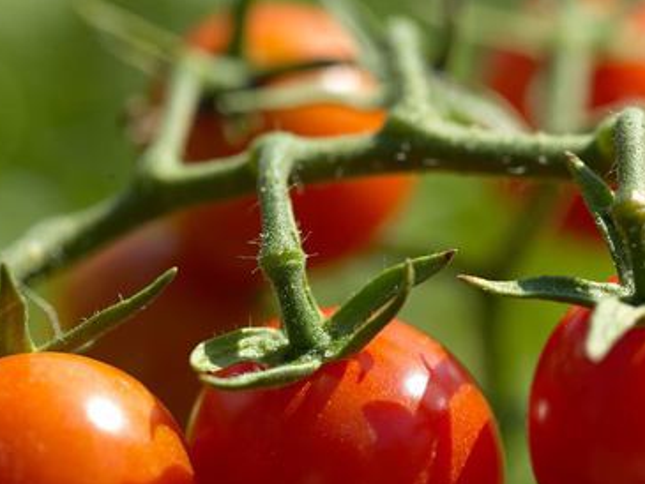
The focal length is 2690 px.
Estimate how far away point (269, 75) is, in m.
0.315
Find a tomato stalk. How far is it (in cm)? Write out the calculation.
Location: (285, 249)
Edges: (265, 140), (304, 350)
Apparent size = sqrt((304 - 265)^2 + (350 - 140)^2) = 214 px
True size ≈ 1.9 cm
Depth = focal length * true size / apparent size = 2690 * 1.9 / 214 = 23.9 cm
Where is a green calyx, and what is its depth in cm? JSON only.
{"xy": [9, 327], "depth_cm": 23.8}
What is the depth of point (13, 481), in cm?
22.6
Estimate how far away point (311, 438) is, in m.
0.232
